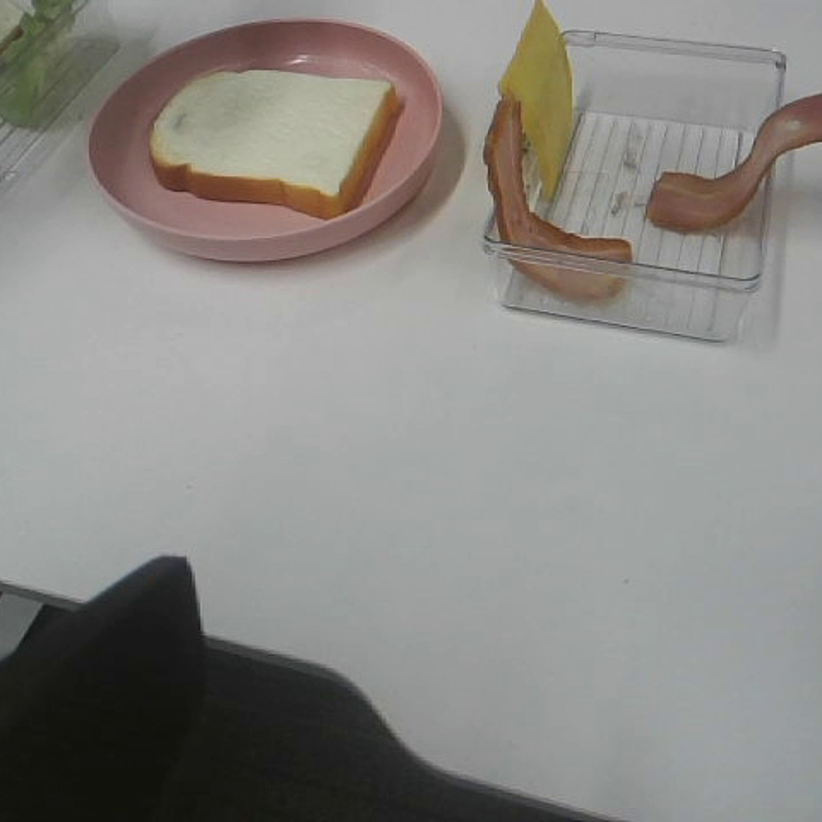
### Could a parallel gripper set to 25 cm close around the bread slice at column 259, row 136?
Yes.

